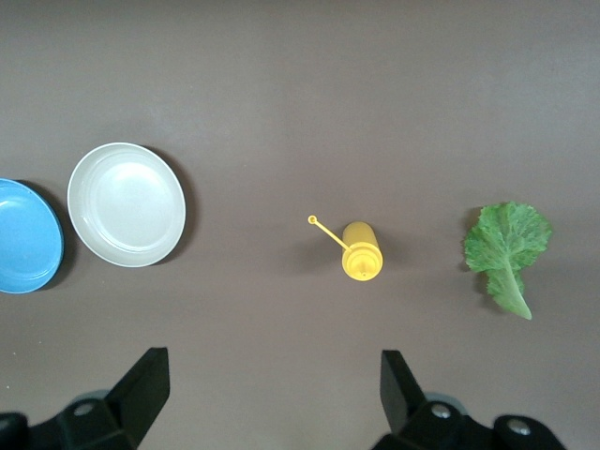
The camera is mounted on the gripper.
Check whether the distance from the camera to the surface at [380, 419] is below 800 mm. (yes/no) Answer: Yes.
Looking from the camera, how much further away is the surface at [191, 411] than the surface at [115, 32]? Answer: Roughly 114 mm farther from the camera.
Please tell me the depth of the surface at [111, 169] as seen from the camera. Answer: Its depth is about 575 mm.
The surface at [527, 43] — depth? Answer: Maybe 486 mm.
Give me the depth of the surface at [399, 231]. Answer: It's roughly 554 mm from the lens.
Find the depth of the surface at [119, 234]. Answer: 598 mm.
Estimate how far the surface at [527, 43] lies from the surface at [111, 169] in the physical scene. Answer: I'd say 636 mm.
